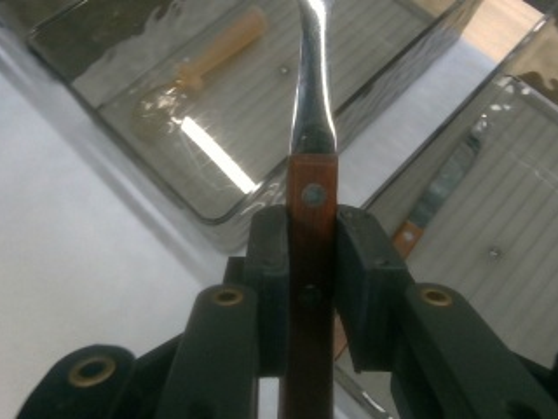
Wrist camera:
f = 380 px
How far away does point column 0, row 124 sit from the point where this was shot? 27.0 cm
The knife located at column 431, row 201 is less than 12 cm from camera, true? no
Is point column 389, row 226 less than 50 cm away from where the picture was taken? yes
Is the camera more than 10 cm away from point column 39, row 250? yes
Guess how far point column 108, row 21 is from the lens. 23.1 cm
